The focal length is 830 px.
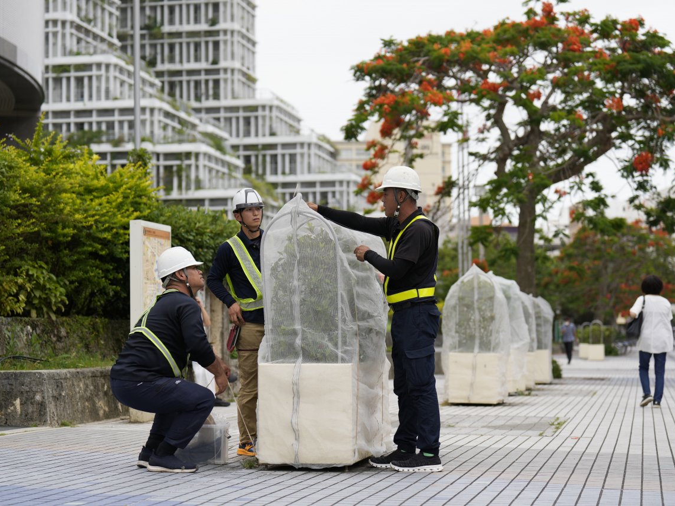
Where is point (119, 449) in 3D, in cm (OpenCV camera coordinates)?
(-187, 169, 715)

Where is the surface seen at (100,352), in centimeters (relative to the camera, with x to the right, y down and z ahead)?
(-305, 128, 1074)

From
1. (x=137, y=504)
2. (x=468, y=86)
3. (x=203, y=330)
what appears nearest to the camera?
(x=137, y=504)

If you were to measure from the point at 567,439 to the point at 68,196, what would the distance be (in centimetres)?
639

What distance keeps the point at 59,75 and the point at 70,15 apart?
19.5 ft

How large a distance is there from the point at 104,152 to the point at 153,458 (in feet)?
243

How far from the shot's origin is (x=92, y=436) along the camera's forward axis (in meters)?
8.07

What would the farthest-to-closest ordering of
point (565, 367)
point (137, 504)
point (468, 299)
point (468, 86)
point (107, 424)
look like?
1. point (565, 367)
2. point (468, 86)
3. point (468, 299)
4. point (107, 424)
5. point (137, 504)

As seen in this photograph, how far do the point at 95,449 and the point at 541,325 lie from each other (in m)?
13.0

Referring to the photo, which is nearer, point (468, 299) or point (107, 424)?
point (107, 424)

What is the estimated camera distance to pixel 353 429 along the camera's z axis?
605 centimetres

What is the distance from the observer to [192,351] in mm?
5856

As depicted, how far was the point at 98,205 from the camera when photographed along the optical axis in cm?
1073

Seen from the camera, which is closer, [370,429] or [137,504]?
[137,504]

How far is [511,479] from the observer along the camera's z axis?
5787 millimetres

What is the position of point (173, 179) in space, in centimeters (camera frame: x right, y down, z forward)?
(-1574, -707, 7999)

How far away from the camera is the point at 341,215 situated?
6.54 metres

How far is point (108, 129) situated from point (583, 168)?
6751cm

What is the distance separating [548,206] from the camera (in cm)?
1669

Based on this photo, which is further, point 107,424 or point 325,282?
point 107,424

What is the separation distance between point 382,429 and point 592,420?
177 inches

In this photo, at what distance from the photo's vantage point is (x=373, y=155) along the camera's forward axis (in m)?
18.1

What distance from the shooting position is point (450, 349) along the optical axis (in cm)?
1306
